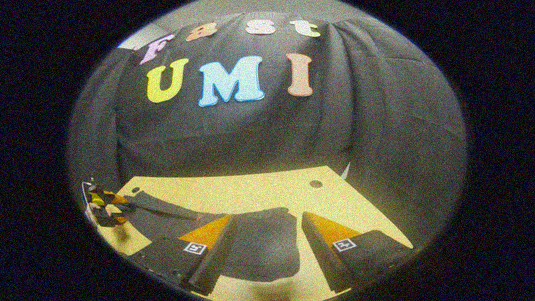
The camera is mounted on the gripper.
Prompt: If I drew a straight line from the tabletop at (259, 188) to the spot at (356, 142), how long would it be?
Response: 623 millimetres

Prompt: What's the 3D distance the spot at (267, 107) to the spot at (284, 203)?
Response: 490 millimetres

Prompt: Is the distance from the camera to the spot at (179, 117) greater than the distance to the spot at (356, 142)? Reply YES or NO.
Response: NO

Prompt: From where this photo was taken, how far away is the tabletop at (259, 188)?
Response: 485 millimetres

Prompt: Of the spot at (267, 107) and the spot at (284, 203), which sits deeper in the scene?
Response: The spot at (267, 107)

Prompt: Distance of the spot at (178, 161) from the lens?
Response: 633 millimetres

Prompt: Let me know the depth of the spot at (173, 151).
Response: 611 millimetres

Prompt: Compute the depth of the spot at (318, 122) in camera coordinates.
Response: 694 millimetres

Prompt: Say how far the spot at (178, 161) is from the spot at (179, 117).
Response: 277 millimetres

